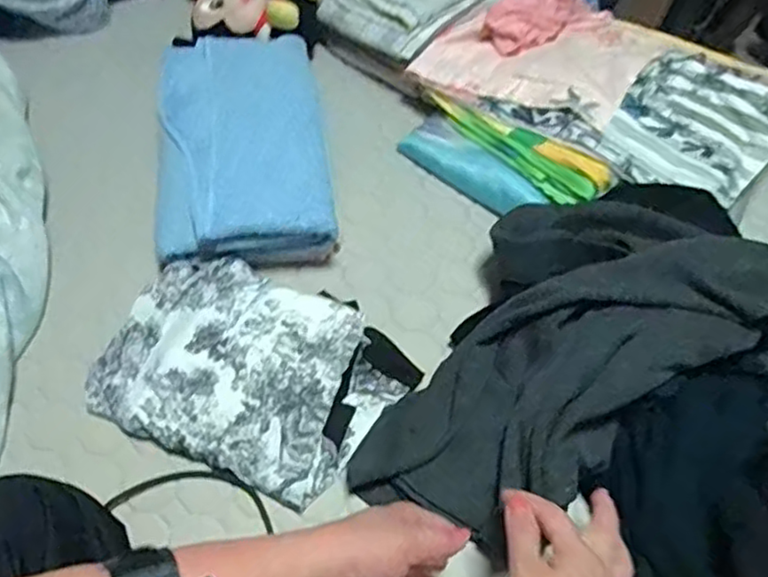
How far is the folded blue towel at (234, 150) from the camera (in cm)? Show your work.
Opposite edges: (253, 38), (253, 264)
Physical span: about 26.3 cm
Span in pixels = 264 - 38 = 226 px
Focal length: about 660 px
Depth = focal length * physical span / span in pixels = 660 * 26.3 / 226 = 76.8 cm
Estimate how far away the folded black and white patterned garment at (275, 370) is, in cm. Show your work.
Opposite edges: (128, 314), (370, 427)
Physical span: about 25.3 cm
Span in pixels = sqrt((370 - 128)^2 + (427 - 314)^2) = 267 px
Depth = focal length * physical span / span in pixels = 660 * 25.3 / 267 = 62.5 cm
